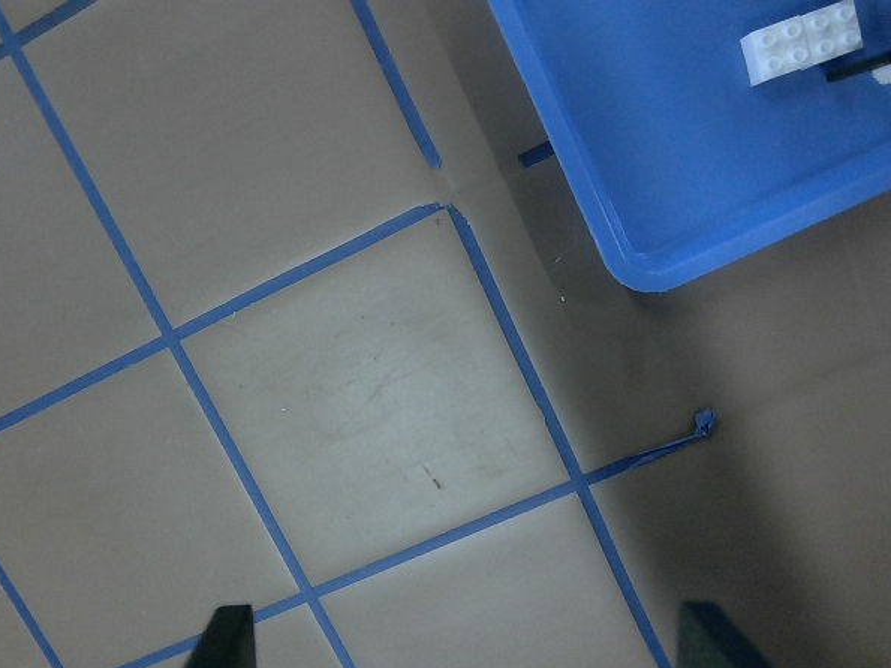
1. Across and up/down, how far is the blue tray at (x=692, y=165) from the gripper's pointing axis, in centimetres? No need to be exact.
Right 18 centimetres / up 16 centimetres
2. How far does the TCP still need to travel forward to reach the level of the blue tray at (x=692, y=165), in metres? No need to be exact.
0.34 metres
